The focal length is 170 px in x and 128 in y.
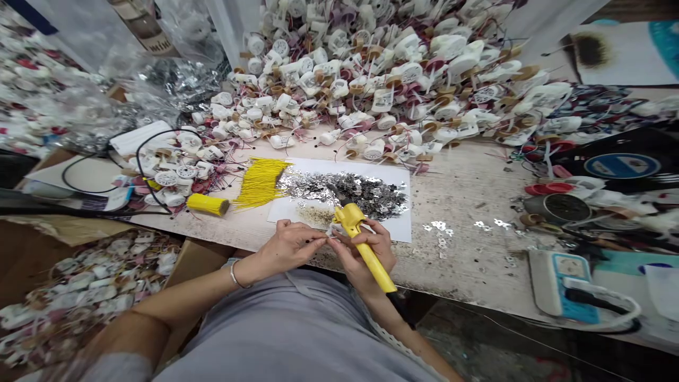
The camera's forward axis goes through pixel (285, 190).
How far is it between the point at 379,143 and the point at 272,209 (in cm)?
30.9

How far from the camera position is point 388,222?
32.8cm

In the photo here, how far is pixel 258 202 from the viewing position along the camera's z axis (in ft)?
1.231

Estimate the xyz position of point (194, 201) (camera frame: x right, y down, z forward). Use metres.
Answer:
(-0.195, 0.032, 0.353)

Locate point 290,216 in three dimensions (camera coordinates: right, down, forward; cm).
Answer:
(1.0, 7.5, 35.6)

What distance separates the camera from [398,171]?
0.375m

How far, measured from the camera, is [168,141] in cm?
42.7

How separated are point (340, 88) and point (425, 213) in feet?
1.297

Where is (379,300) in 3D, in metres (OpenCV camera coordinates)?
(0.124, 0.195, 0.220)

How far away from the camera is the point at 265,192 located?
0.377 metres

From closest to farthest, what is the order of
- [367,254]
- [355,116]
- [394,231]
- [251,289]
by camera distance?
1. [367,254]
2. [251,289]
3. [394,231]
4. [355,116]

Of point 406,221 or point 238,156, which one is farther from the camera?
point 238,156

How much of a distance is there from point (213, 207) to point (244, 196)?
0.241 ft

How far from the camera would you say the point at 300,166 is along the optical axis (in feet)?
1.314

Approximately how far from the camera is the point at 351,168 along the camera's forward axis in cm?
38.4

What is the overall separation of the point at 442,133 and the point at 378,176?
0.170 m

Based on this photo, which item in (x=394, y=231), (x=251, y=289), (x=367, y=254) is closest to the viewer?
(x=367, y=254)

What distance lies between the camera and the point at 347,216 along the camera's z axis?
24.8cm

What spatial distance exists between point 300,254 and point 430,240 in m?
0.269

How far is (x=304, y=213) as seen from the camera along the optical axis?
0.356 metres

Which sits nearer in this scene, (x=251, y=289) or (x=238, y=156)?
(x=251, y=289)

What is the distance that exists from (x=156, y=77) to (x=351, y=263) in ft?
2.262

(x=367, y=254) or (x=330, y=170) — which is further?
(x=330, y=170)
